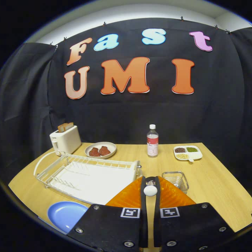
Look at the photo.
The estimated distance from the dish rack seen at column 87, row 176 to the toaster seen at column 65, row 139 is 11.6 inches.
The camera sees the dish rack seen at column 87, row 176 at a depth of 17.4 inches.
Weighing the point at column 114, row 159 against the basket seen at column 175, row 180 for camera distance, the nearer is the basket seen at column 175, row 180.
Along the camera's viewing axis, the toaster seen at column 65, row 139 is 23.9 inches out.
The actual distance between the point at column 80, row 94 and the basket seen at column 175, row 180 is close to 35.7 inches.
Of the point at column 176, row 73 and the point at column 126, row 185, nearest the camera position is the point at column 126, row 185.
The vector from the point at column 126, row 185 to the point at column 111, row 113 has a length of 23.0 inches.
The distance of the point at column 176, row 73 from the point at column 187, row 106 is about 10.5 inches.
